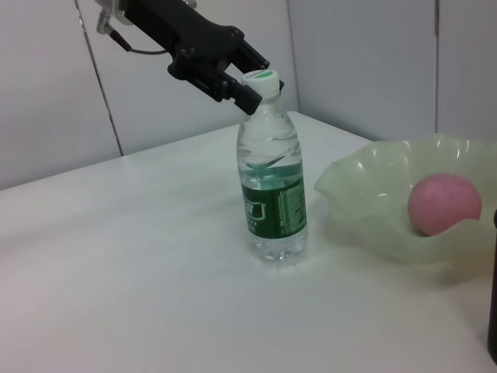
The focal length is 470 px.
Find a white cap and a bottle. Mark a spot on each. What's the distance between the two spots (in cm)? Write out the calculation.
White cap: at (262, 81), depth ≈ 40.8 cm
Bottle: at (268, 149), depth ≈ 42.5 cm
Difference across the image ≈ 5.8 cm
Depth difference = 42.5 − 40.8 = 1.7 cm
Distance = √(difference across the image² + depth difference²) = √(5.8² + 1.7²) = 6.0 cm
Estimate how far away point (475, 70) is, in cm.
51.0
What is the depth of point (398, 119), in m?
0.659
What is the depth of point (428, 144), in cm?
54.6
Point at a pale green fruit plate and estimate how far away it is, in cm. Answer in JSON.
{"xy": [366, 186], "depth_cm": 53.9}
